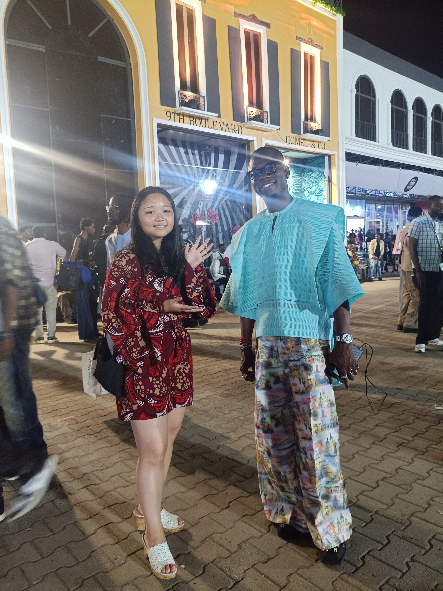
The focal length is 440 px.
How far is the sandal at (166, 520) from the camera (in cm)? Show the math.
Opposite edges: (135, 519), (184, 522)
Physical span ≈ 24.0 cm
Span in pixels = √((184 − 135)² + (522 − 519)²) = 49 px
Distance from the camera = focal length × physical span ÷ span in pixels = 440 × 24.0 ÷ 49 = 215.5 cm
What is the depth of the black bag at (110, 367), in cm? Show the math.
Opposite edges: (94, 350), (124, 394)
Physical span ≈ 24.1 cm
Span in pixels = √((124 − 94)² + (394 − 350)²) = 53 px
Distance from the camera = focal length × physical span ÷ span in pixels = 440 × 24.1 ÷ 53 = 200.1 cm
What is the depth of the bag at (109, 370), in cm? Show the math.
Opposite edges: (99, 337), (122, 396)
Physical span ≈ 28.5 cm
Span in pixels = √((122 − 99)² + (396 − 337)²) = 63 px
Distance from the camera = focal length × physical span ÷ span in pixels = 440 × 28.5 ÷ 63 = 199.0 cm
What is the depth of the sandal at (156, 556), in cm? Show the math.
Opposite edges: (144, 533), (162, 579)
Physical span ≈ 21.1 cm
Span in pixels = √((162 − 144)² + (579 − 533)²) = 49 px
Distance from the camera = focal length × physical span ÷ span in pixels = 440 × 21.1 ÷ 49 = 189.5 cm
